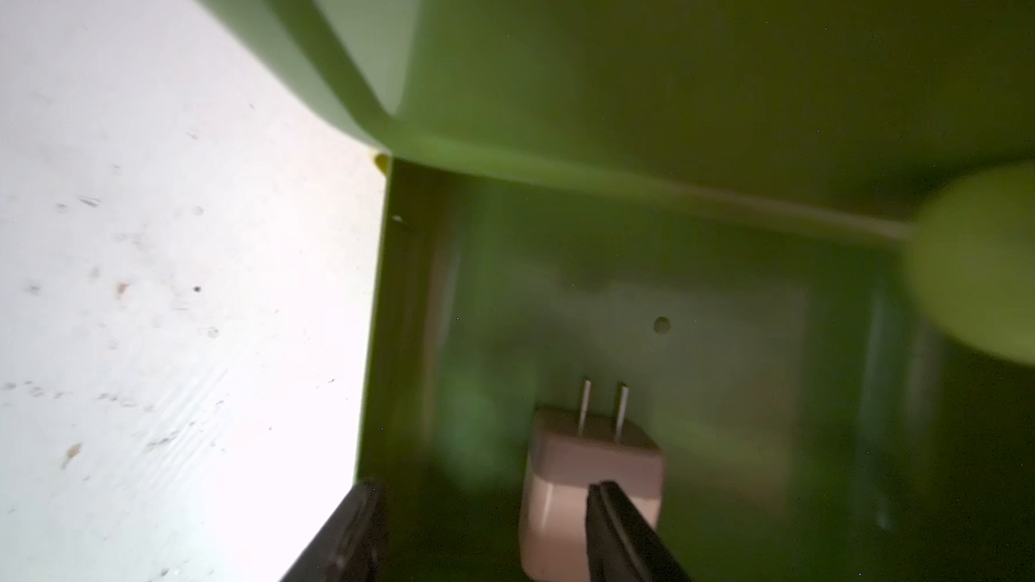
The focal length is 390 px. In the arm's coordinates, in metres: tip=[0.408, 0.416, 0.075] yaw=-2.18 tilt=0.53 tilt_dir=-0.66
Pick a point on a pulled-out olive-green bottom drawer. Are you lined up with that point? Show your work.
Pulled-out olive-green bottom drawer: at (708, 369)
Where the gripper would land: (493, 439)
Offset right in the image ≈ 0.083 m
Offset up in the image ≈ 0.024 m
Image right, in the arm's axes = (cos(yaw), sin(yaw)) = (cos(-2.18), sin(-2.18)) = (-0.572, -0.820)
Image up, in the arm's axes = (-sin(yaw), cos(yaw)) = (0.820, -0.572)
Move = offset right × image right + offset up × image up = 0.083 × (-0.572, -0.820) + 0.024 × (0.820, -0.572) = (-0.028, -0.082) m
Target = tip + move = (0.408, 0.416) + (-0.028, -0.082) = (0.380, 0.334) m
Length of the move = √((-0.028)² + (-0.082)²) = 0.087 m
Lined up (within 0.02 m)? 0.087 ≥ 0.02, so no
